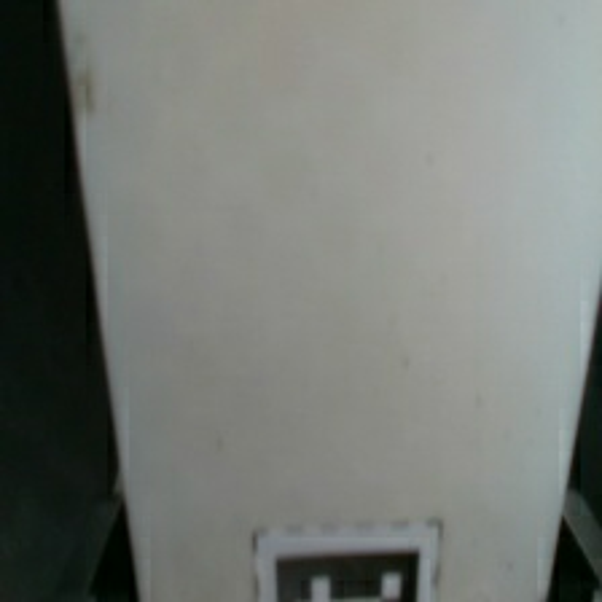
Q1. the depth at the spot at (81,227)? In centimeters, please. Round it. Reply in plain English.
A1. The spot at (81,227) is at a depth of 22 cm.

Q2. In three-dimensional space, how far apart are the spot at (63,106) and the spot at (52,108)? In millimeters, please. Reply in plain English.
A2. Between the spot at (63,106) and the spot at (52,108), the distance is 5 mm.

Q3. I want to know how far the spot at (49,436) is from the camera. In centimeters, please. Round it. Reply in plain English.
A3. Along the camera's viewing axis, the spot at (49,436) is 24 cm out.

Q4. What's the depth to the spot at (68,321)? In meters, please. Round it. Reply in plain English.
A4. From where the picture was taken, the spot at (68,321) is about 0.23 m away.

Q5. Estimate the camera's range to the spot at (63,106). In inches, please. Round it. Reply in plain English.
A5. The camera is separated from the spot at (63,106) by 8 in.

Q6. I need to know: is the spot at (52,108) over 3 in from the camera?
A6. yes

